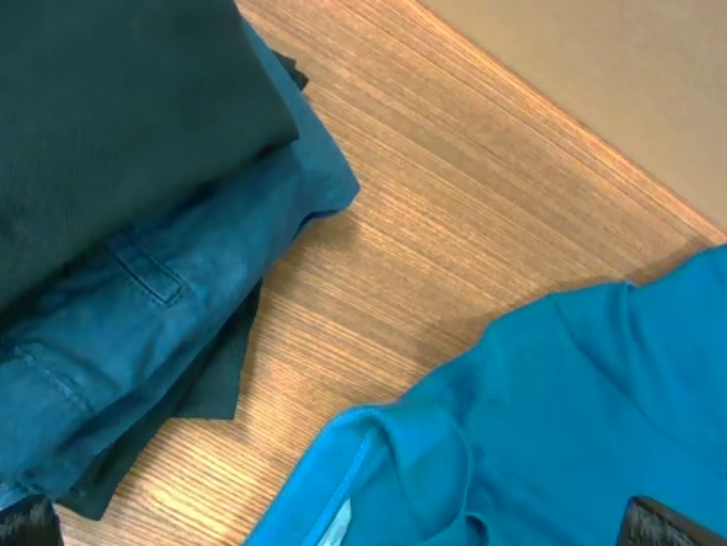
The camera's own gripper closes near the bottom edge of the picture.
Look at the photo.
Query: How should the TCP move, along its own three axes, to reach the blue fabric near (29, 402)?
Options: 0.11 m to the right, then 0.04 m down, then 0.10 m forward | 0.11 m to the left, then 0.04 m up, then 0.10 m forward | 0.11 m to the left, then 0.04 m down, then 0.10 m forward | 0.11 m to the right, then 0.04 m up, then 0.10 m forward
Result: 0.11 m to the left, then 0.04 m down, then 0.10 m forward
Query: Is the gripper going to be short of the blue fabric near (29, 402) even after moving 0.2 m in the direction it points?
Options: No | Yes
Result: No
